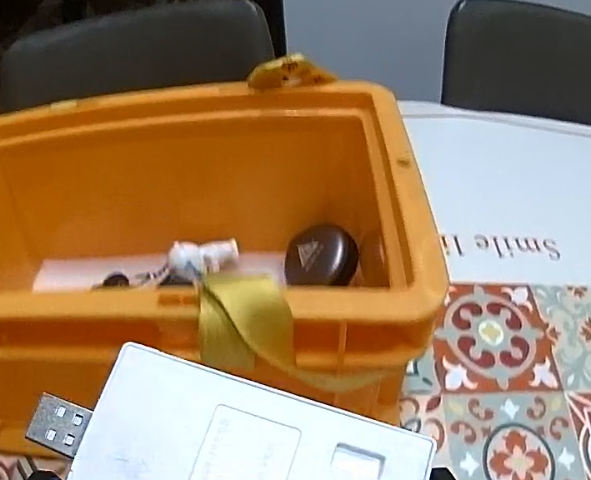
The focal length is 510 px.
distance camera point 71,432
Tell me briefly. The depth of point 71,432 is 0.100 metres.
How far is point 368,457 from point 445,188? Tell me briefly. Point 368,457 and point 445,188 sit about 0.419 metres from each other.
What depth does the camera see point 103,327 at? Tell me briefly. The picture puts point 103,327 at a depth of 0.191 metres.
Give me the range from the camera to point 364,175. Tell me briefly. The distance from the camera to point 364,175 is 0.308 metres.
